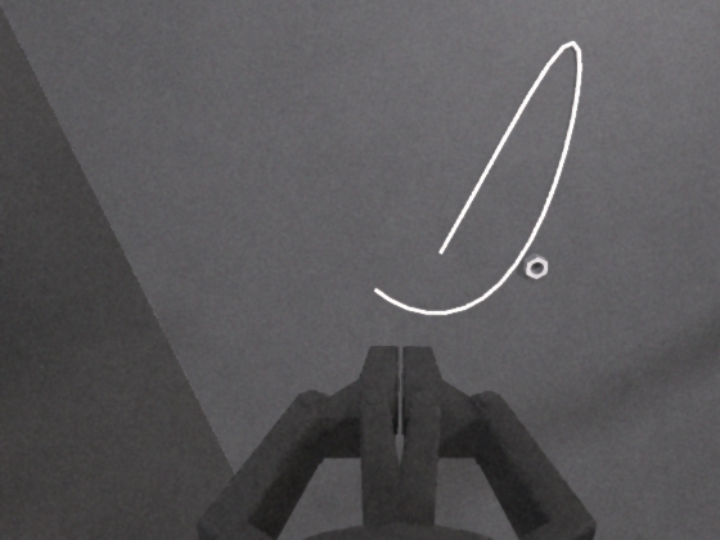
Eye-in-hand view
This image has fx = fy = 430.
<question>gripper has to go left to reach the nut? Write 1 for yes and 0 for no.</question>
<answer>0</answer>
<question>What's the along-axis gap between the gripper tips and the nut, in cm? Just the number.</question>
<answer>25.3</answer>
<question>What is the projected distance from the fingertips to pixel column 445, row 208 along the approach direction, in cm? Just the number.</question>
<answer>25.5</answer>
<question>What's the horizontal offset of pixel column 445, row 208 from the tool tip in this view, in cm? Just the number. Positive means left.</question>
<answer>-3.7</answer>
